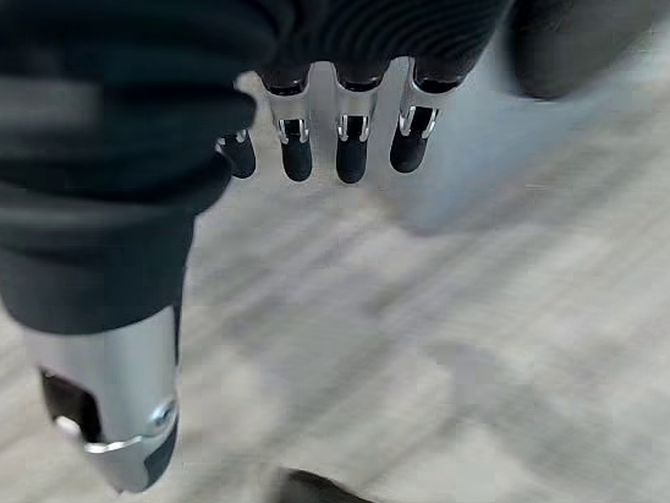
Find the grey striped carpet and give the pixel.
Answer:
(523, 356)

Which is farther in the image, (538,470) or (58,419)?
(538,470)

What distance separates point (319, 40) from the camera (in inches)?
3.23

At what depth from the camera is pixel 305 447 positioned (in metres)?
0.601

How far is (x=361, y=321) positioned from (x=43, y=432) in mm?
615

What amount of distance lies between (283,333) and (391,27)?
0.640m

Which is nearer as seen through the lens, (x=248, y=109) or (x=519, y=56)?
(x=248, y=109)

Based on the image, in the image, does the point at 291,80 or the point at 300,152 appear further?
the point at 300,152

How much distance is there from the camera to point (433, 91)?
0.135 m

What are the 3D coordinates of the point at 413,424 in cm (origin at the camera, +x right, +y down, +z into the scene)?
(12.1, 26.6, 59.2)

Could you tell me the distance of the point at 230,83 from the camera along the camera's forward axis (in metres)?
0.066

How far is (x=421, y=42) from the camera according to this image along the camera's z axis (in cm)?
8.9

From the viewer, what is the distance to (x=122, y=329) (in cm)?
6.3

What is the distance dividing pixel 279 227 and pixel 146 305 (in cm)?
71.4

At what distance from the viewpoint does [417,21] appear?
82 millimetres

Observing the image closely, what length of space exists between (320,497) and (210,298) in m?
0.390

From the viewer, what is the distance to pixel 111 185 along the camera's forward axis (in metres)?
0.052

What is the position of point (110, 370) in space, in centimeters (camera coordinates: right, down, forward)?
(-4.0, 2.1, 6.6)
